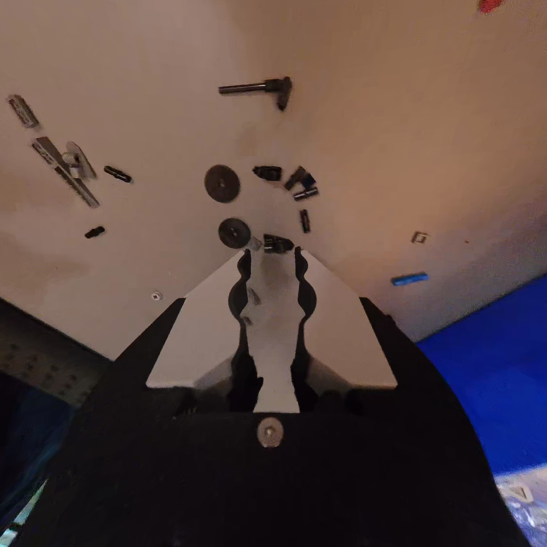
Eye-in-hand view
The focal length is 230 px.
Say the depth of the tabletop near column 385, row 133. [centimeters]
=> It's about 13.4 cm away.
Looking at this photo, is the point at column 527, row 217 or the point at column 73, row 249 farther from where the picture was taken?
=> The point at column 73, row 249 is further.
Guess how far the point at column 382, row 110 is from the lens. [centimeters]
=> I'd estimate 12.9 cm.
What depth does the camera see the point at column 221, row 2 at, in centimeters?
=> 11.4 cm or so.
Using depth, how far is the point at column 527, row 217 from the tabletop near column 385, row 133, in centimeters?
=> That's roughly 10.9 cm.
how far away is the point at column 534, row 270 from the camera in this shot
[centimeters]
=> Roughly 16.4 cm from the viewpoint.
